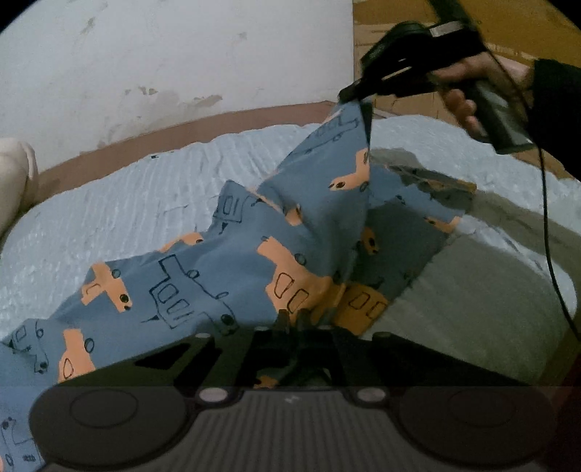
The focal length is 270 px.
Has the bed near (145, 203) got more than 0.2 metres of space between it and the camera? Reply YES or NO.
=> YES
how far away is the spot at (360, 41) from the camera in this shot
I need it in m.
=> about 1.075 metres
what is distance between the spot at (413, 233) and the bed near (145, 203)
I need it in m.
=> about 0.348 metres
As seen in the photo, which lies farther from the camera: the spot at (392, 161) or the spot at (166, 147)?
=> the spot at (166, 147)
